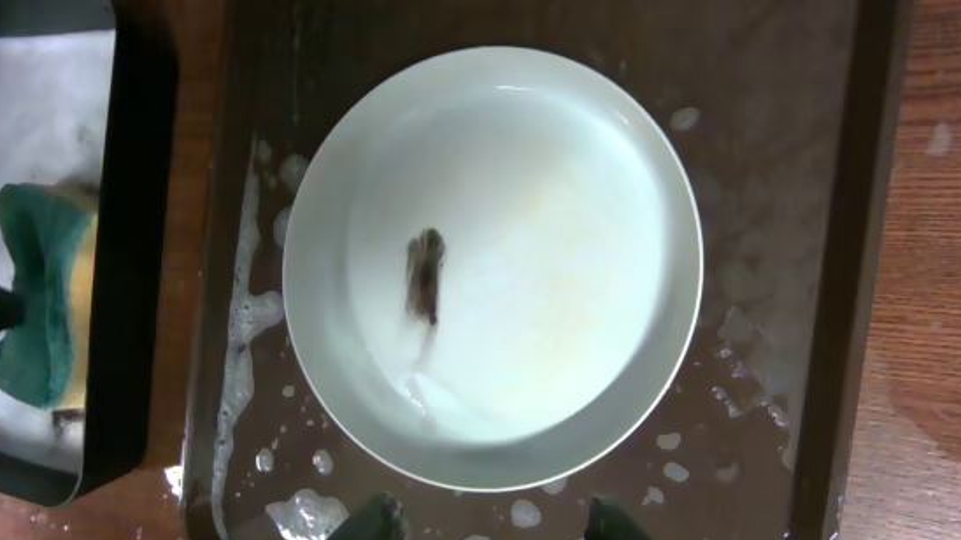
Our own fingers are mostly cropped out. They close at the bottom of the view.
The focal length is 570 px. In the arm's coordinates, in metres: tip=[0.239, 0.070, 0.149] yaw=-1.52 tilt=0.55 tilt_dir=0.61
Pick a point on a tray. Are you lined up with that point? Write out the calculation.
Tray: pixel (763, 79)
Going straight down, the gripper lands at: (600, 405)
Error right in the image ≈ 0.064 m
Error up in the image ≈ 0.133 m
Image right, in the arm's axes = (cos(yaw), sin(yaw)) = (cos(-1.52), sin(-1.52)) = (0.051, -0.999)
Image up, in the arm's axes = (-sin(yaw), cos(yaw)) = (0.999, 0.051)
Move = error right × image right + error up × image up = 0.064 × (0.051, -0.999) + 0.133 × (0.999, 0.051) = (0.136, -0.057) m
Target = tip + move = (0.239, 0.070) + (0.136, -0.057) = (0.375, 0.013) m
Distance to move = √(0.136² + (-0.057)²) = 0.147 m
Lined up (within 0.02 m)? 0.147 ≥ 0.02, so no
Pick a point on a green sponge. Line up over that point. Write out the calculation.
Green sponge: pixel (46, 220)
Going straight down, the gripper lands at: (600, 405)
Error right in the image ≈ -0.308 m
Error up in the image ≈ 0.092 m
Image right, in the arm's axes = (cos(yaw), sin(yaw)) = (cos(-1.52), sin(-1.52)) = (0.051, -0.999)
Image up, in the arm's axes = (-sin(yaw), cos(yaw)) = (0.999, 0.051)
Move = error right × image right + error up × image up = -0.308 × (0.051, -0.999) + 0.092 × (0.999, 0.051) = (0.076, 0.312) m
Target = tip + move = (0.239, 0.070) + (0.076, 0.312) = (0.315, 0.382) m
Distance to move = √(0.076² + 0.312²) = 0.321 m
Lined up before the move (within 0.02 m)? 0.321 ≥ 0.02, so no
